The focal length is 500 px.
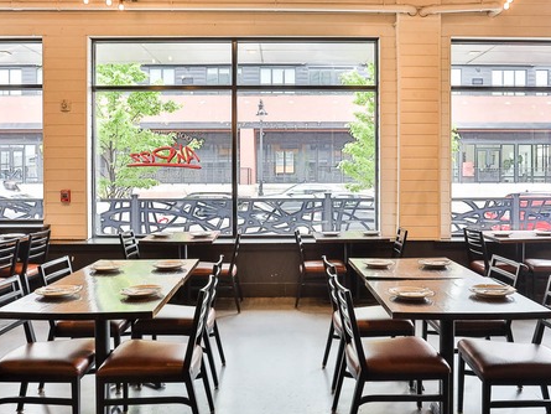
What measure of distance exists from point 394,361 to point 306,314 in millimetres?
2756

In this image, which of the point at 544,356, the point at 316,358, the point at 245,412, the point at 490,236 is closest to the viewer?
the point at 544,356

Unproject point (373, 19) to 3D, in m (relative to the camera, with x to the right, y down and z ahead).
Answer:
(1.24, -2.39, 6.29)

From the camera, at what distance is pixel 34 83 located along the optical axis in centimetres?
645

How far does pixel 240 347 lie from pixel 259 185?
2634 mm

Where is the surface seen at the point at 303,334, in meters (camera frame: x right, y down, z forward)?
(0.27, 1.19, 4.77)

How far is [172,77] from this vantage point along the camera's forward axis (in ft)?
21.3

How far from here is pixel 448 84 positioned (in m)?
6.34

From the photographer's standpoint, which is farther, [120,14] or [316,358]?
[120,14]

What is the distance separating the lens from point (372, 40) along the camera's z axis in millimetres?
6408

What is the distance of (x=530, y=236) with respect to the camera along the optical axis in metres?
5.85

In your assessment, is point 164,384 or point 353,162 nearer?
point 164,384

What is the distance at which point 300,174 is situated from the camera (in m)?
6.60

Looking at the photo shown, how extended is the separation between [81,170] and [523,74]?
231 inches

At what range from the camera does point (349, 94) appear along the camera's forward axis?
650cm

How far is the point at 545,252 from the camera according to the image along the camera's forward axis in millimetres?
6333

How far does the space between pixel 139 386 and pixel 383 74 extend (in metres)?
4.60

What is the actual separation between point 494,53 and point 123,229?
541 centimetres

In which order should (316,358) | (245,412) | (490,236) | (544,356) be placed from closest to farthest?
(544,356), (245,412), (316,358), (490,236)

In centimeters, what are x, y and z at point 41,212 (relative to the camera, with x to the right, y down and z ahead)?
(-302, 7, 657)

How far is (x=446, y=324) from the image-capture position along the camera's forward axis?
2933 mm

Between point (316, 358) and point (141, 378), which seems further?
point (316, 358)

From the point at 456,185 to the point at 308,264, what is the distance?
2.31 metres
